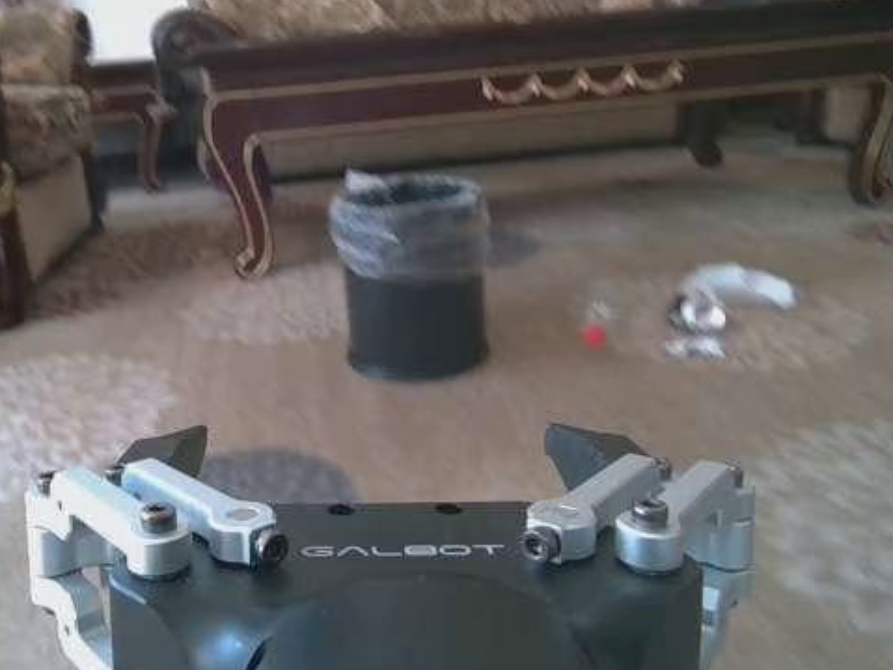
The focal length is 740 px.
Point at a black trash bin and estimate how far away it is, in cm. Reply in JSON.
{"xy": [409, 234], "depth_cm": 101.4}
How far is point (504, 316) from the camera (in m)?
1.307
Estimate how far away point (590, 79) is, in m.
1.625
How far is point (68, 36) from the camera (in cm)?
205.6
